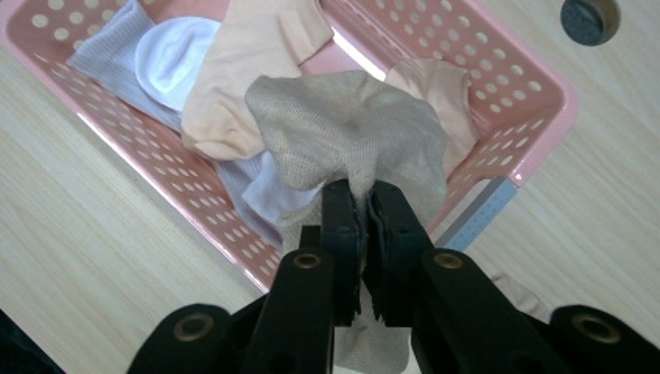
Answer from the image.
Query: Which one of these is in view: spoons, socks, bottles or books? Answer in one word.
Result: Socks
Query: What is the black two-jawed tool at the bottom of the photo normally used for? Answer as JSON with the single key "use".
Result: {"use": "gripping and picking up objects"}
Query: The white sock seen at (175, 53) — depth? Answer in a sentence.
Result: In this image, the depth of the white sock seen at (175, 53) is roughly 269 mm.
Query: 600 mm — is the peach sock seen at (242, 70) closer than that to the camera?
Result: Yes
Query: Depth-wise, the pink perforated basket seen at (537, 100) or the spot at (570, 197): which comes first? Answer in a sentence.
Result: Depth-wise, of the pink perforated basket seen at (537, 100) and the spot at (570, 197), the nearer is the pink perforated basket seen at (537, 100).
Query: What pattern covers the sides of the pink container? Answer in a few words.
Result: Rows of small round holes
